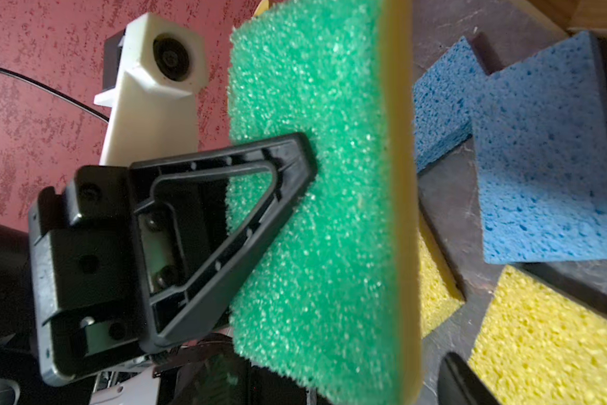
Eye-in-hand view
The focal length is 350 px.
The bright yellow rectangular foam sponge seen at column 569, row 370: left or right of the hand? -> Right
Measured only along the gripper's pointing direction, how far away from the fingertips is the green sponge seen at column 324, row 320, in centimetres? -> 1.7 cm
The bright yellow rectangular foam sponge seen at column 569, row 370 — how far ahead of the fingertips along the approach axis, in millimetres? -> 51 mm
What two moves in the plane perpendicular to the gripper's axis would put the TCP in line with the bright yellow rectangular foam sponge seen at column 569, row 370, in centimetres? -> Right by 12.1 cm / down by 7.1 cm
